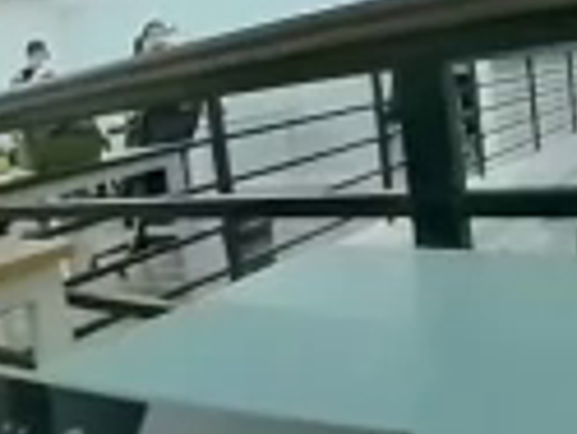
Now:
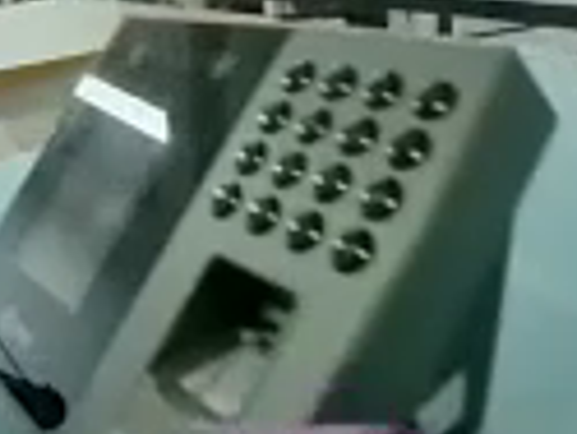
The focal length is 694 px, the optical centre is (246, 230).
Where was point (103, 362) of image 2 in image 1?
out of view
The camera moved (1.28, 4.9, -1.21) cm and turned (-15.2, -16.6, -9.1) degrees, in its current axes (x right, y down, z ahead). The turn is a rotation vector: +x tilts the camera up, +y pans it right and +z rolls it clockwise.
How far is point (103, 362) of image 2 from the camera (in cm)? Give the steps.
In image 1: out of view, so can't triangulate
Depth ≈ 17.6 cm
